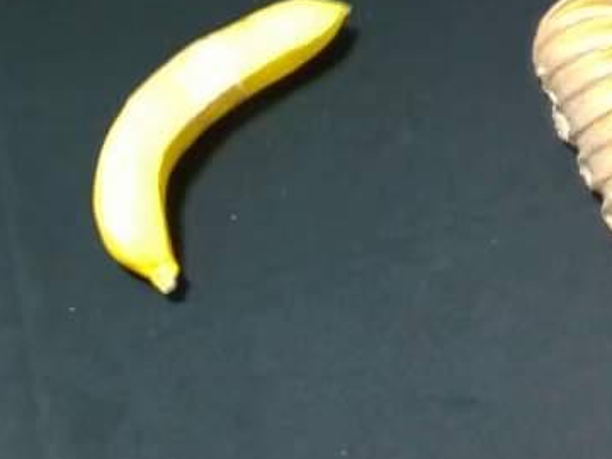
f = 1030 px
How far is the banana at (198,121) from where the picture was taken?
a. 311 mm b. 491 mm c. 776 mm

b.

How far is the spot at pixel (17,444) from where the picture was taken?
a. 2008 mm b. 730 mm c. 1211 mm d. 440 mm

d.

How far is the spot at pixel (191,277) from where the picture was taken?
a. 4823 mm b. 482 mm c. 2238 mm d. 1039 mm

b.

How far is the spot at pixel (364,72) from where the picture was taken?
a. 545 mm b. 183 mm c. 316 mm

a.

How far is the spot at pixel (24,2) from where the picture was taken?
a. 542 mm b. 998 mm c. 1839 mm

a.

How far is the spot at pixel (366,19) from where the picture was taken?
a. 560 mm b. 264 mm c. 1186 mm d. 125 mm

a.

